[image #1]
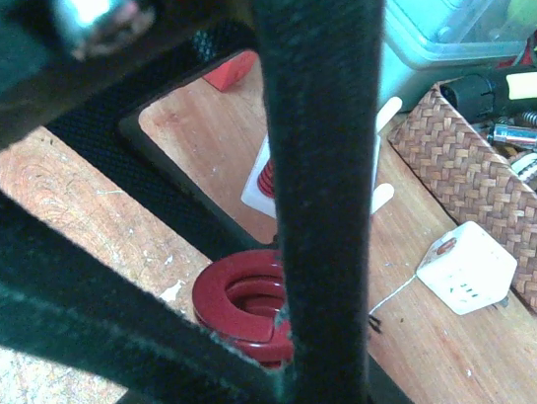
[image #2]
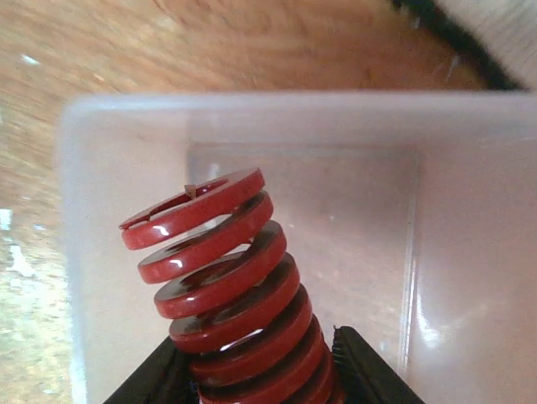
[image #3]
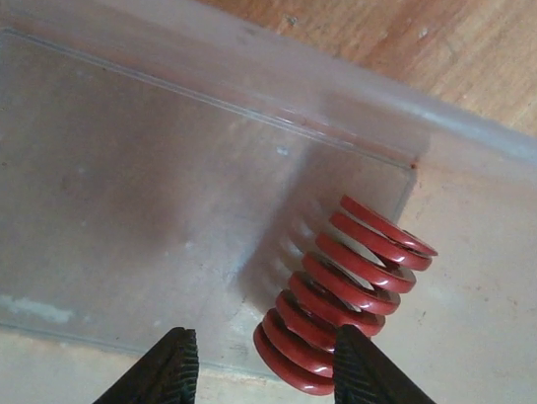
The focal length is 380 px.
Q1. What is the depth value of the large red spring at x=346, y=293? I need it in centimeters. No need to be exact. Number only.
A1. 10

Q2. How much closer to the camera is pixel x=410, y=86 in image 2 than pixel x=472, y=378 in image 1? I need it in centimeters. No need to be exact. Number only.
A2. 19

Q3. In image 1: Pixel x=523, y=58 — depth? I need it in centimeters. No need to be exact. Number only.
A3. 46

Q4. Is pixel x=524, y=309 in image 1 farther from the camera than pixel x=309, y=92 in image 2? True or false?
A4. True

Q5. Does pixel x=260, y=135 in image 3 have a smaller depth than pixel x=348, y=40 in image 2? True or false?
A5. True

